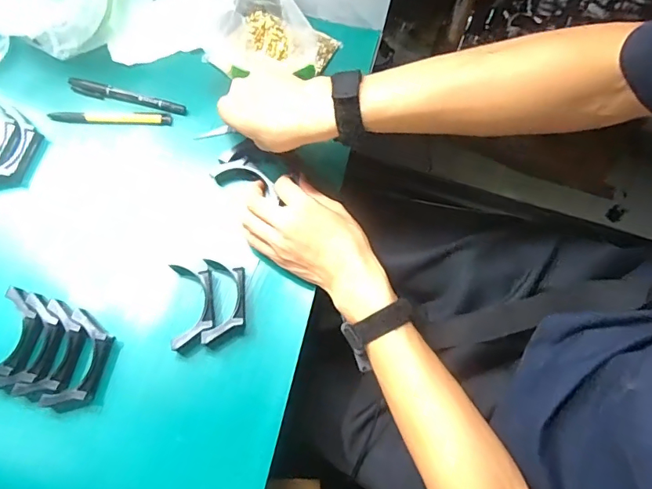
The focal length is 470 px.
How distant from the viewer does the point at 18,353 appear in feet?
1.384

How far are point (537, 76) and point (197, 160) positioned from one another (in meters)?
0.345

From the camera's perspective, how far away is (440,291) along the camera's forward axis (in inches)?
20.59

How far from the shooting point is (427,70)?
0.378 m

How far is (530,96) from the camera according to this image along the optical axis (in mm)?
357

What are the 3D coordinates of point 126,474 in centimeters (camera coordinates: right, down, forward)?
(-18.5, 21.3, 42.4)

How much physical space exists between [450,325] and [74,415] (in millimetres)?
388

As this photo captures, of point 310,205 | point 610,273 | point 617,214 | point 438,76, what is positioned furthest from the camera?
point 617,214

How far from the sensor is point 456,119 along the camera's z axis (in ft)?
1.243

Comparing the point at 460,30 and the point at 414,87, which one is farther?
the point at 460,30

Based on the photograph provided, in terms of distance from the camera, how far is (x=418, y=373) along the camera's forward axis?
39.7 centimetres

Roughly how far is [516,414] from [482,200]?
2.488 feet

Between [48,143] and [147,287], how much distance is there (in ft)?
0.647

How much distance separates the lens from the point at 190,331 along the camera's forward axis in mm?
437

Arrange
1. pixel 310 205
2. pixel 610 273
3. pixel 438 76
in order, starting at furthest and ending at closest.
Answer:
1. pixel 610 273
2. pixel 310 205
3. pixel 438 76

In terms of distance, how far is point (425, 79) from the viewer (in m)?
0.373

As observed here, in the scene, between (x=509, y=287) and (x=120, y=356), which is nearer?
(x=120, y=356)

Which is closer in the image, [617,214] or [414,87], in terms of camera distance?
[414,87]

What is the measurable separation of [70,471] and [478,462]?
0.359m

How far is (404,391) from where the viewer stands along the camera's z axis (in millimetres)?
396

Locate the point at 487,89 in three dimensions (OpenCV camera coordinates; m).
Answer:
(0.119, -0.115, 0.358)

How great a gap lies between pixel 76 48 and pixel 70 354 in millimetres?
341

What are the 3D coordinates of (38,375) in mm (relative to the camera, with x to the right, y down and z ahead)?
(-267, 122, 420)
